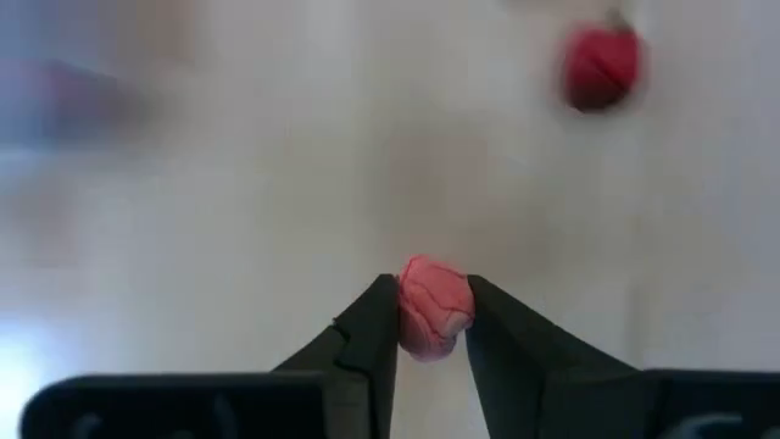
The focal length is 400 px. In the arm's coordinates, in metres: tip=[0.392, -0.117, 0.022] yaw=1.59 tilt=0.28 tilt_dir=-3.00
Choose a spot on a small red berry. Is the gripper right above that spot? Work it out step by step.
Small red berry: at (601, 67)
Spot straight below the gripper: (429, 291)
Gap right in the image ≈ 0.041 m
Gap up in the image ≈ 0.058 m
Image right, in the arm's axes = (cos(yaw), sin(yaw)) = (cos(1.59), sin(1.59)) = (-0.019, 1.000)
Image up, in the arm's axes = (-sin(yaw), cos(yaw)) = (-1.000, -0.019)
Move = gap right × image right + gap up × image up = 0.041 × (-0.019, 1.000) + 0.058 × (-1.000, -0.019) = (-0.059, 0.040) m
Goal = tip + move = (0.392, -0.117) + (-0.059, 0.040) = (0.333, -0.077) m
Distance to move = √((-0.059)² + 0.040²) = 0.071 m
Lined up (within 0.02 m)? 0.071 ≥ 0.02, so no
